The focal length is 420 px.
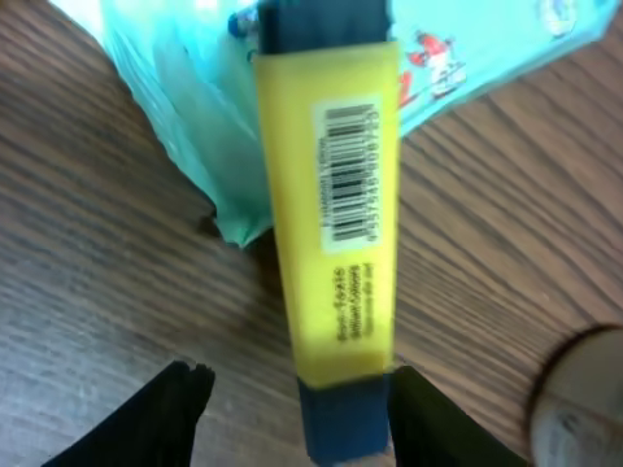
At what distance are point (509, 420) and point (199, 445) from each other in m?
0.110

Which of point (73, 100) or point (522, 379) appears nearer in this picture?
point (73, 100)

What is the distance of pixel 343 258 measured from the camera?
0.261 ft

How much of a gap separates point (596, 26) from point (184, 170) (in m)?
0.115

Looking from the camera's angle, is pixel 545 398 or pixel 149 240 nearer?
pixel 149 240

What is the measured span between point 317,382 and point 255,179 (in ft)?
0.153

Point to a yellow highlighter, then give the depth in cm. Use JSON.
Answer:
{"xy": [326, 195], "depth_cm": 7.4}

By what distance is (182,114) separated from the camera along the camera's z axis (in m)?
0.089

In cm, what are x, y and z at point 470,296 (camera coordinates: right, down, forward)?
(5.2, 2.1, 14.1)

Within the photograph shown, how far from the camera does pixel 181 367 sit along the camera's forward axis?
88 millimetres

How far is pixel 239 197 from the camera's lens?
0.312 ft

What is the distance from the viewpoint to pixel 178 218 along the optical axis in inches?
4.30

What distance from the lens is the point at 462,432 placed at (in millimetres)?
64

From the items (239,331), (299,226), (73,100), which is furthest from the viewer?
(239,331)

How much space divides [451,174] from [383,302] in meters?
0.061

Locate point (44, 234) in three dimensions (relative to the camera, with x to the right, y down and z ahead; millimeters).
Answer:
(-66, 0, 101)

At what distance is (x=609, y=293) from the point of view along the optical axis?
0.159 m

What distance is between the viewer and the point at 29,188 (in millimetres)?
98
